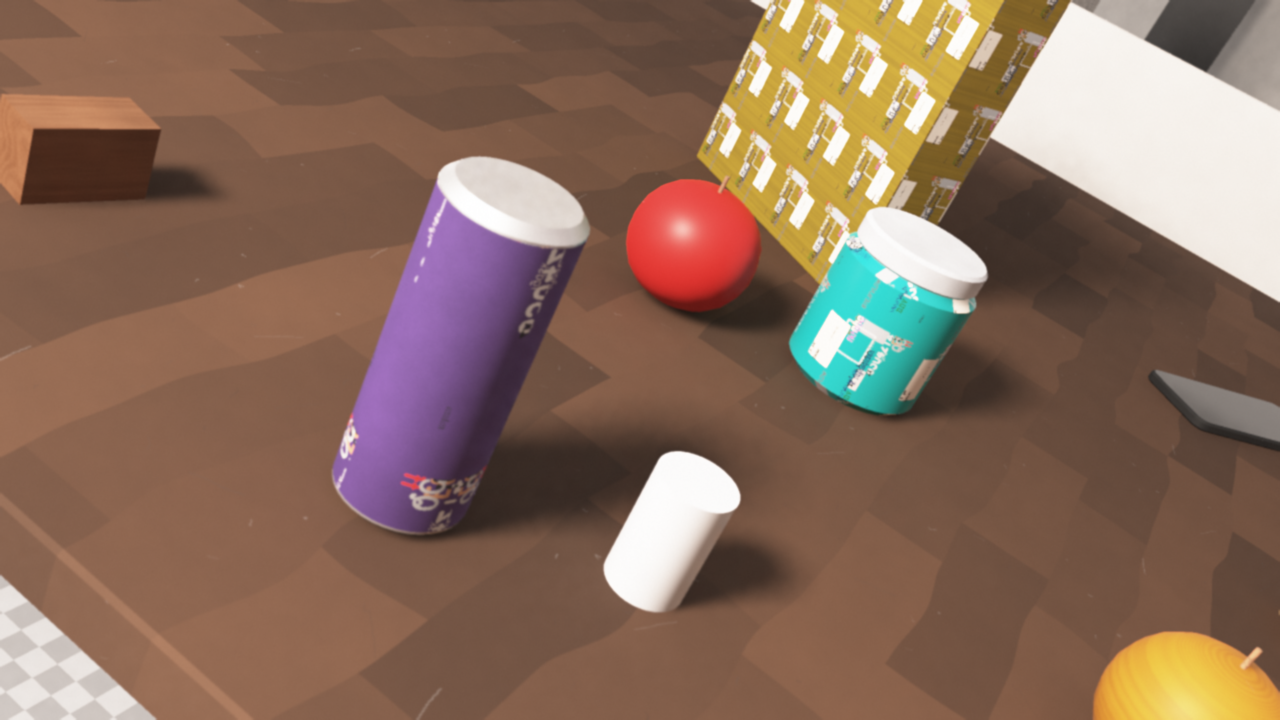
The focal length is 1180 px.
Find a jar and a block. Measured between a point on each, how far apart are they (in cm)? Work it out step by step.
Jar: at (887, 312), depth ≈ 64.0 cm
Block: at (75, 148), depth ≈ 50.8 cm
Offset across the image ≈ 38.4 cm
Depth offset = 64.0 - 50.8 = 13.2 cm
Total distance = √(offset across the image² + depth offset²) = √(38.4² + 13.2²) = 40.6 cm
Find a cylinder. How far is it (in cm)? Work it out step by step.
Location: (671, 531)
Opposite edges: (628, 601), (710, 462)
Apparent size = √((710 - 628)² + (601 - 462)²) = 161 px
Actual size ≈ 6.2 cm
Depth = focal length × actual size / apparent size = 1180 × 6.2 / 161 = 45.4 cm
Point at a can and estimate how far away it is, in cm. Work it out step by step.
Location: (458, 343)
Opposite edges: (394, 531), (527, 168)
Apparent size = √((527 - 394)² + (531 - 168)²) = 387 px
Actual size ≈ 13.9 cm
Depth = focal length × actual size / apparent size = 1180 × 13.9 / 387 = 42.4 cm
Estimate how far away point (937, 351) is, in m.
0.658
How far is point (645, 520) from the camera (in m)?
0.441
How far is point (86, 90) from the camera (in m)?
0.614
